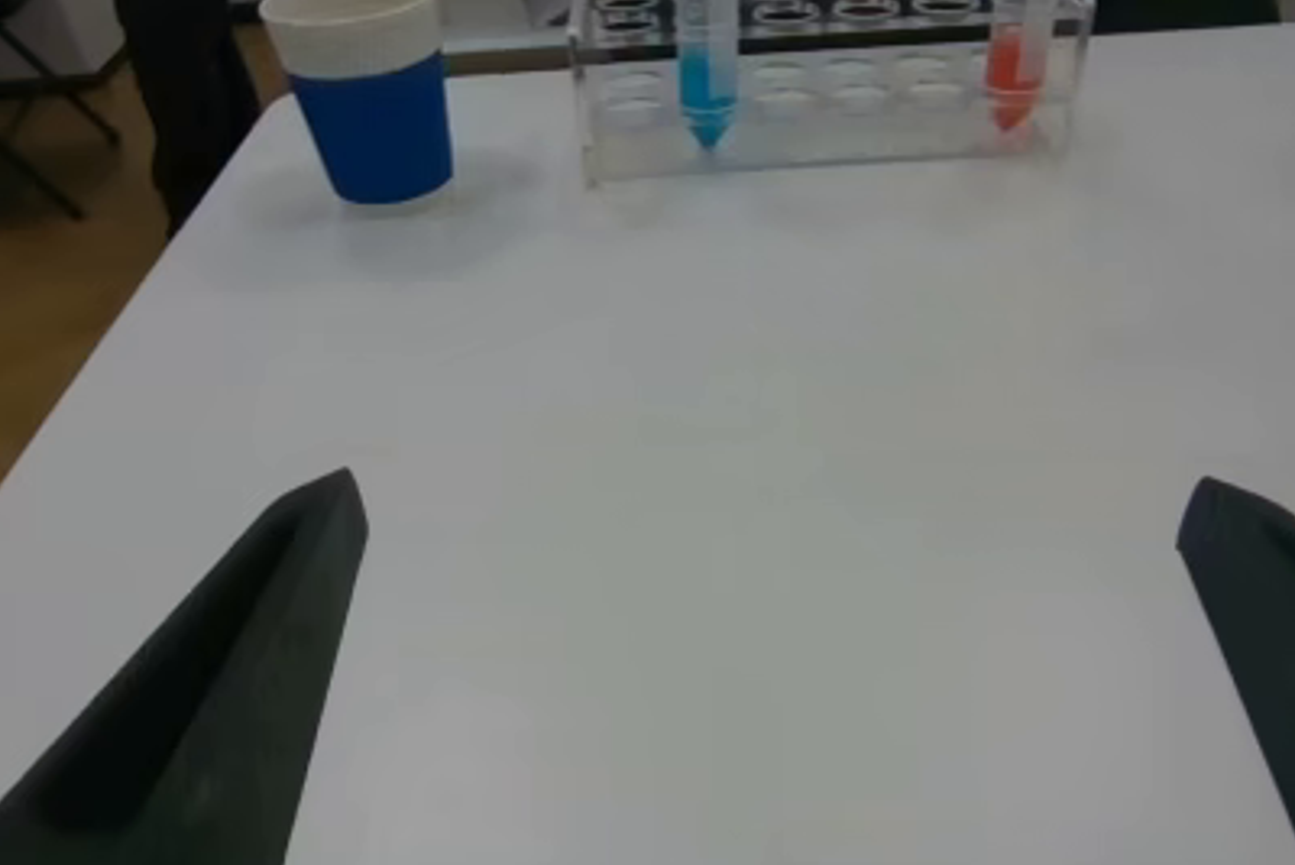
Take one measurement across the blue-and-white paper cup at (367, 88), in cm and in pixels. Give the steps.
Actual span: about 6.2 cm
Edges: (299, 96), (440, 81)
Span in the image = sqrt((440 - 299)^2 + (96 - 81)^2) = 142 px
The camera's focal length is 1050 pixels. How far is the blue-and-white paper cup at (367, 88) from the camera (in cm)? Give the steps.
Depth = focal length * actual span / span in the image = 1050 * 6.2 / 142 = 45.8 cm
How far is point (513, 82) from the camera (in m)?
0.617
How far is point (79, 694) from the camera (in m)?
0.295
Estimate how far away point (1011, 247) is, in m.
0.448
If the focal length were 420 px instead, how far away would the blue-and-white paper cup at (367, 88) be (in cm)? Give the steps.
Depth = focal length * actual span / span in the image = 420 * 6.2 / 142 = 18.3 cm
